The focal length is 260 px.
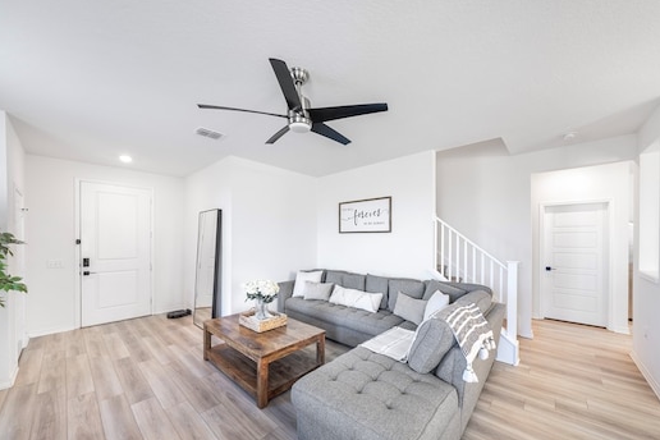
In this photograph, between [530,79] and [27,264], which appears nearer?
[530,79]

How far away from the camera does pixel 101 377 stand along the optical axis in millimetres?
2701

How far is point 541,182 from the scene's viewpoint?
12.9 feet

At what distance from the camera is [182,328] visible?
13.4 feet

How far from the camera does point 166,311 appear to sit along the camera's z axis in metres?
4.91

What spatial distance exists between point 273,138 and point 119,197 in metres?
3.49

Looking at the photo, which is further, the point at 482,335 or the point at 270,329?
the point at 270,329

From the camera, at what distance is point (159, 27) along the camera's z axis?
160cm

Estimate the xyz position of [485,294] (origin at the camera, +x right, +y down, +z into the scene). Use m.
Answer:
(1.62, 0.77, 2.47)

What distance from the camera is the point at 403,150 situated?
342 cm

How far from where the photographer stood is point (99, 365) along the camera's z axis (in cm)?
297

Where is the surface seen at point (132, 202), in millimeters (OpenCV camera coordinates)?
(-3137, -243, 4721)

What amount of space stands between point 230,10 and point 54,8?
87 cm

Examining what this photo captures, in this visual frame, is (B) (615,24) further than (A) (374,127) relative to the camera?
No

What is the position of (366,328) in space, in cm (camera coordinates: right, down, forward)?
(45, 123, 286)

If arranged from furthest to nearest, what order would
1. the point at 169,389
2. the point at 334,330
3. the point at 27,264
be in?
the point at 27,264 > the point at 334,330 > the point at 169,389

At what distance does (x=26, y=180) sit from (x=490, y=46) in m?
5.50

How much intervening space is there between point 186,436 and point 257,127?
2647 millimetres

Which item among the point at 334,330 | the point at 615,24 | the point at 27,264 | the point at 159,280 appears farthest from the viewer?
the point at 159,280

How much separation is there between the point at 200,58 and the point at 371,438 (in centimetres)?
238

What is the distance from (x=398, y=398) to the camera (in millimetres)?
1381

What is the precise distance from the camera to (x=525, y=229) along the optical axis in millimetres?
3371

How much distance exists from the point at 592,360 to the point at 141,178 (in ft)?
22.1
